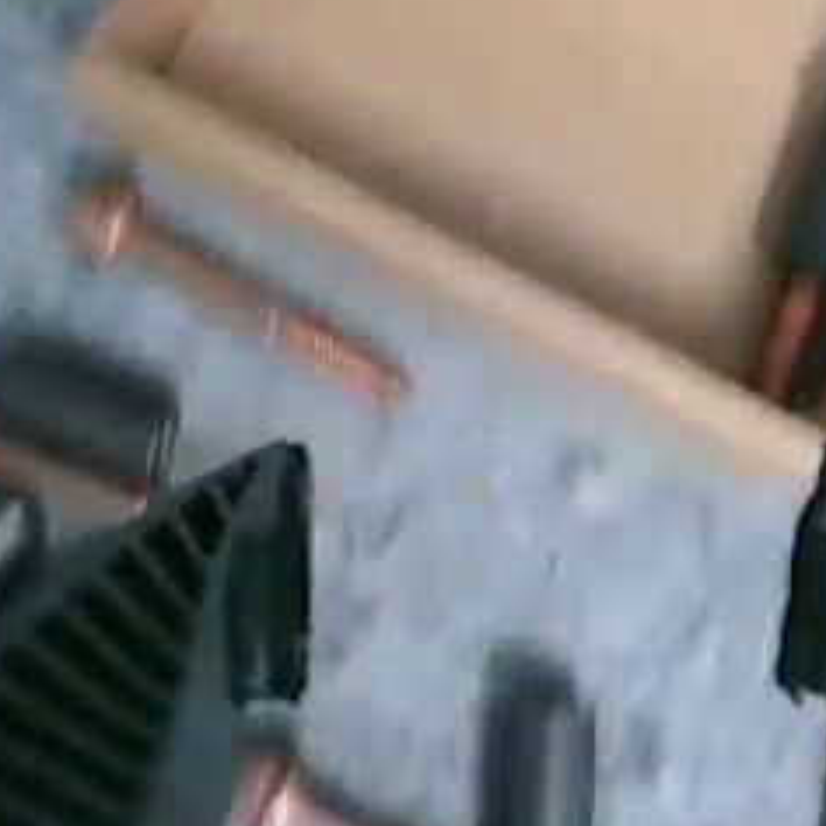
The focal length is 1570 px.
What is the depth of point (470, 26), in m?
0.33
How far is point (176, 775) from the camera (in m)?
0.10
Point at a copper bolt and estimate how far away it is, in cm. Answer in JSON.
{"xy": [106, 222], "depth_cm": 30.1}
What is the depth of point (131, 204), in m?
0.30
